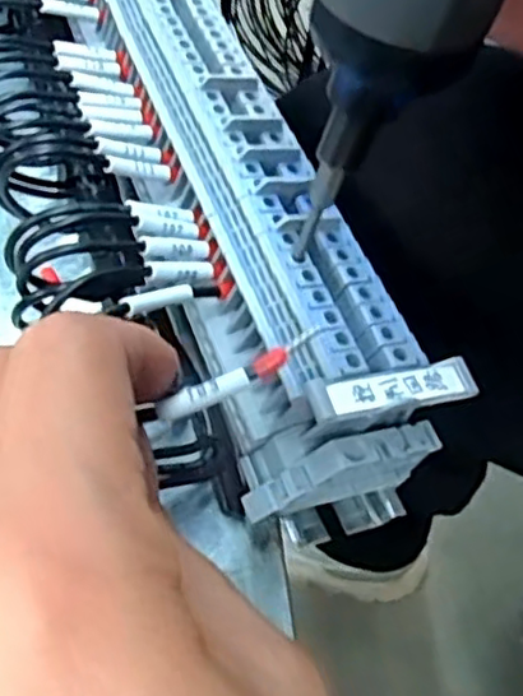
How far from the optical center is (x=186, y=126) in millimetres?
232

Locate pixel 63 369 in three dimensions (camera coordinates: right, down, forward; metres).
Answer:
(-0.032, 0.003, 0.125)

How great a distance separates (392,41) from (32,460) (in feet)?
0.321

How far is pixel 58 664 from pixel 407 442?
4.86 inches

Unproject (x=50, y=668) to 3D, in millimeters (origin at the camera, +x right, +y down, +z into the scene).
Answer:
(-26, 39, 99)

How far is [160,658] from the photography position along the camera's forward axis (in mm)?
103

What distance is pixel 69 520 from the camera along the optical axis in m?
0.106

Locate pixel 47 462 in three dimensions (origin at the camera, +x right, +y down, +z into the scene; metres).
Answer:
(-0.030, 0.016, 0.112)

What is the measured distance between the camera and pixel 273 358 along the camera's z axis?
0.176 metres

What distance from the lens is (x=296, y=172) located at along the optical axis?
227 millimetres

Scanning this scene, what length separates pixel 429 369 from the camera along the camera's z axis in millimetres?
199

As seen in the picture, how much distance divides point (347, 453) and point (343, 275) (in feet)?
0.148

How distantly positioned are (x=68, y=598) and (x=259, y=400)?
115 millimetres

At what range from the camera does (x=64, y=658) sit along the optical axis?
0.325 ft

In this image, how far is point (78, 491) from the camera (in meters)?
0.109

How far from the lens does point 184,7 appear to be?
26.6 cm

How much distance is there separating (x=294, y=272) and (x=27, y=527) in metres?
0.113
